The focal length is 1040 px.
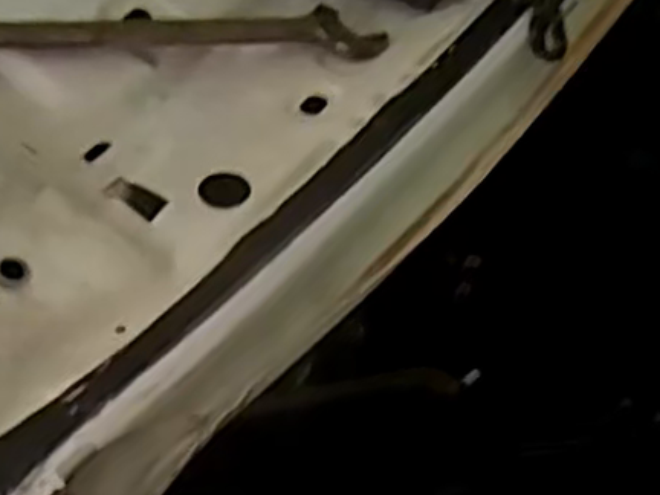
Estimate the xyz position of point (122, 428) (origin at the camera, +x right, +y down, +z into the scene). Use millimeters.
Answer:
(-79, 69, 401)

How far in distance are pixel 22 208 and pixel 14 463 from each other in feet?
0.370

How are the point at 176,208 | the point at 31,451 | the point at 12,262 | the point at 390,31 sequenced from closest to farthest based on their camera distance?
the point at 31,451
the point at 12,262
the point at 176,208
the point at 390,31

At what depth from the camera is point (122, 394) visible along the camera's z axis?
40.4 cm

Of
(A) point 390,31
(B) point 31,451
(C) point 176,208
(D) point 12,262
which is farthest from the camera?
(A) point 390,31

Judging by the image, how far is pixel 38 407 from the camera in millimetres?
403

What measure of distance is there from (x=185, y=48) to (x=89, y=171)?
87 millimetres

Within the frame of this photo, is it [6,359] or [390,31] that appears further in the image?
[390,31]

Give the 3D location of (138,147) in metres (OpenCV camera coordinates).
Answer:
(-0.091, -0.047, 0.492)

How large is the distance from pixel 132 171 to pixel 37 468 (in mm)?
153

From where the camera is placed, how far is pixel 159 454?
1.388ft

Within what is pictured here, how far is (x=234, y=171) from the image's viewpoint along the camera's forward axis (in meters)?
0.491

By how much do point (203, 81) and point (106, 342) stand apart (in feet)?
0.503

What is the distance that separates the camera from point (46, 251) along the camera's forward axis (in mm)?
437

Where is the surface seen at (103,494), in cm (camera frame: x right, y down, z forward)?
(-8.9, 9.7, 41.2)

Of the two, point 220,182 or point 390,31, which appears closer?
point 220,182

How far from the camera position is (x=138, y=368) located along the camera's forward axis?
413 millimetres

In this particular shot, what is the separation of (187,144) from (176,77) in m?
0.040

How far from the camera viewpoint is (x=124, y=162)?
0.487 meters

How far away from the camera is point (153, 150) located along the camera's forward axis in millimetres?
492

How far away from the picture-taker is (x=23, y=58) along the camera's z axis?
0.486 m

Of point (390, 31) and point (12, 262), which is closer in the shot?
point (12, 262)
